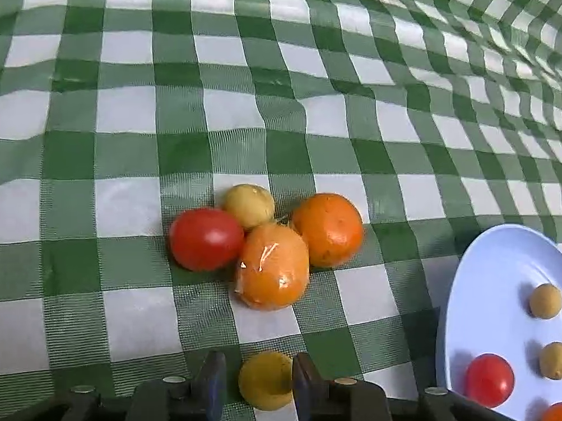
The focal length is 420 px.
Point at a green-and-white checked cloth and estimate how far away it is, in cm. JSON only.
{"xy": [105, 111], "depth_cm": 20.2}
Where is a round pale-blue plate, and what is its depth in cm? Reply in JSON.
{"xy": [486, 274], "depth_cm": 24.6}
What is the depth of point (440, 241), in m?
0.249
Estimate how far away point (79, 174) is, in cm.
18.7
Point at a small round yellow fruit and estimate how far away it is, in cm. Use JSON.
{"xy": [265, 380], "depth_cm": 17.0}
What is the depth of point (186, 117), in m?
0.218
